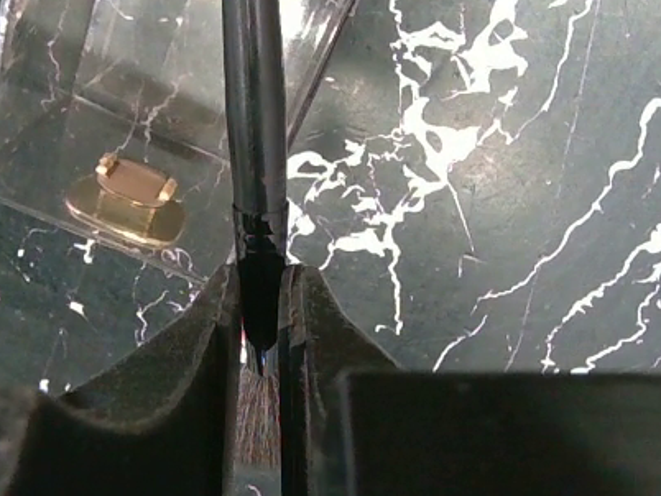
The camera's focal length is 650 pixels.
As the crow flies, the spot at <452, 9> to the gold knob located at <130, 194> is 11.8 cm.
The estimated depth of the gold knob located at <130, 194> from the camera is 20.2 cm.
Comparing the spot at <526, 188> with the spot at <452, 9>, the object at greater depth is the spot at <526, 188>.
